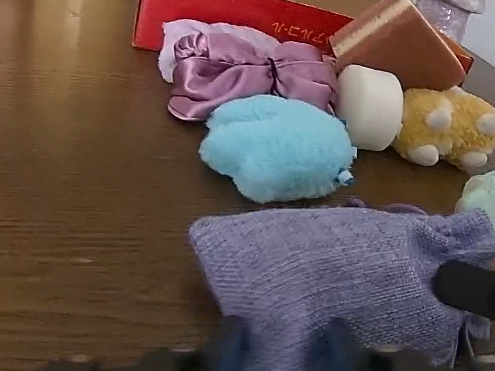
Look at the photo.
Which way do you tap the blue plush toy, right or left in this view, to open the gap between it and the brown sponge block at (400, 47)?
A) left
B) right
A
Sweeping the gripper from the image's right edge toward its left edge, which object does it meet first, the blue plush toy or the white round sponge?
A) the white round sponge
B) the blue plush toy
A
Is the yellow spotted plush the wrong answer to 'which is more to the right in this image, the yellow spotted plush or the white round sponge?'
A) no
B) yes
A
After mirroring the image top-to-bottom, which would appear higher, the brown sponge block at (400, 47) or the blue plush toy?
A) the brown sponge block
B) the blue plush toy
B
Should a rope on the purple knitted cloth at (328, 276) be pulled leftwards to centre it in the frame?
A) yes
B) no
A
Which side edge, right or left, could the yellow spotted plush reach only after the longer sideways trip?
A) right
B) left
B
